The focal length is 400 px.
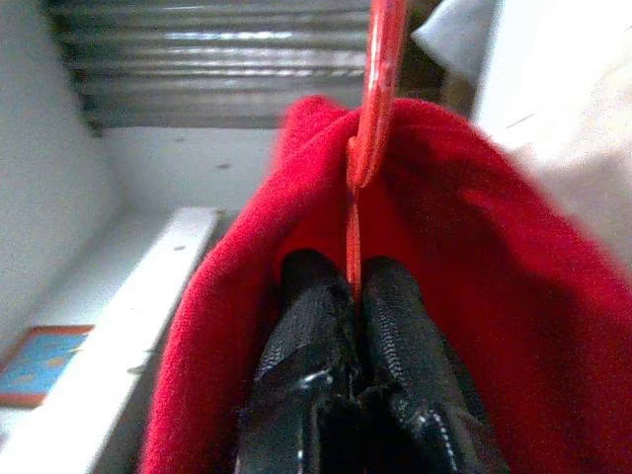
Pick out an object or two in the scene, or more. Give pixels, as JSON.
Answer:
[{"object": "thin red hanger", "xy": [379, 89]}]

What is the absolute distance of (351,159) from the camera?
9.8cm

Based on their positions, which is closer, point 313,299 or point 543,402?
point 313,299

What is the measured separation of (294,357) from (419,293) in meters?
0.03

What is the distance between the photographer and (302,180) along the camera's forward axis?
0.302 feet

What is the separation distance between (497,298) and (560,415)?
0.03 meters

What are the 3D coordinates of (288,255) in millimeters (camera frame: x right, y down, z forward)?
(-6, 4, 84)

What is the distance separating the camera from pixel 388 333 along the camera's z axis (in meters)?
0.07

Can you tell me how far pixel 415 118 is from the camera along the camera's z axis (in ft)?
0.36

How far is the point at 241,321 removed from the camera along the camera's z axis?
0.08 metres

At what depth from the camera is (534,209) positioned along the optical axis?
104 mm

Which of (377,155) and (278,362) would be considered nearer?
(278,362)

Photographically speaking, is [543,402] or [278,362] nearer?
[278,362]

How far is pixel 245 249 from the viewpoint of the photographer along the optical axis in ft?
0.26

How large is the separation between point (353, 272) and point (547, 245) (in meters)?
0.05

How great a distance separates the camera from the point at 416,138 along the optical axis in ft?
0.36

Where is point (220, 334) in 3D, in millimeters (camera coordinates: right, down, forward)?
(-18, 18, 73)
